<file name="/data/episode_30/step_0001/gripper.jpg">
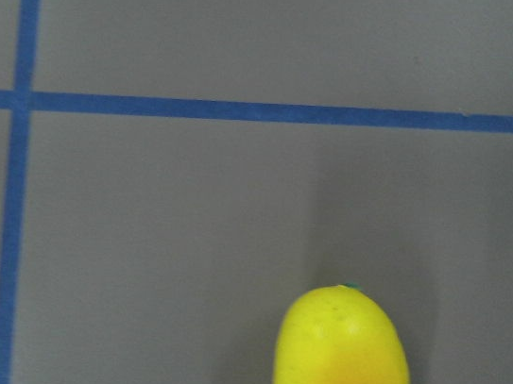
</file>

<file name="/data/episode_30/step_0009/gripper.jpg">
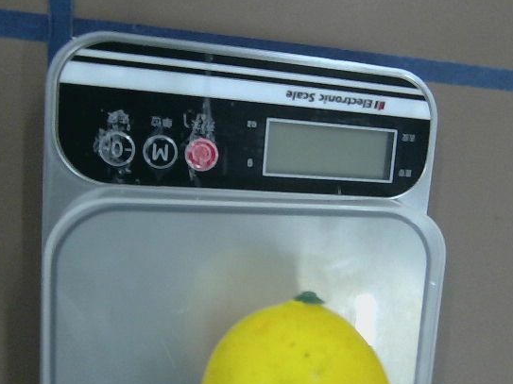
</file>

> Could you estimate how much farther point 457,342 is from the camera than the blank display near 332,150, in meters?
0.043
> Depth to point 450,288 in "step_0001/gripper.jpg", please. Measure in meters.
0.244
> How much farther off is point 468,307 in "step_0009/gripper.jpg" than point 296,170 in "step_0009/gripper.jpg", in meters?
0.044
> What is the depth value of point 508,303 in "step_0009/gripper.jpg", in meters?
0.229
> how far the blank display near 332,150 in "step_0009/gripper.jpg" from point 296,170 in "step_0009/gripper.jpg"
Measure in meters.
0.018
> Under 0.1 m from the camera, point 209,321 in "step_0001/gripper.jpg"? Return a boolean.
False
